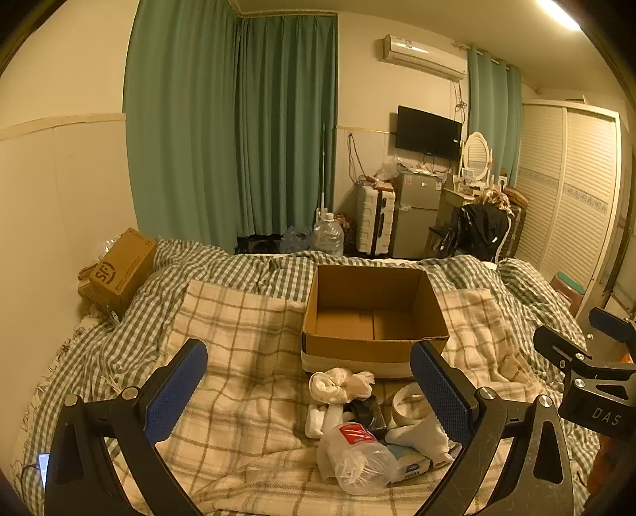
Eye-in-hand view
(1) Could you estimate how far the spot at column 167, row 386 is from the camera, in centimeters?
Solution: ~6.8 cm
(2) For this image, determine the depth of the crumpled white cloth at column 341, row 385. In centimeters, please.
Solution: ~31.3 cm
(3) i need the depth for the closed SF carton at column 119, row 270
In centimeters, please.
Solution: ~44.9 cm
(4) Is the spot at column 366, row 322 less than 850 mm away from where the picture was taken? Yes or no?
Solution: yes
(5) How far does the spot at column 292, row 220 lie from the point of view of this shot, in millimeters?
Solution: ~2409 mm
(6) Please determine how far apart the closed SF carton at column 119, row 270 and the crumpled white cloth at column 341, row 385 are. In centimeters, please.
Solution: ~53.8 cm
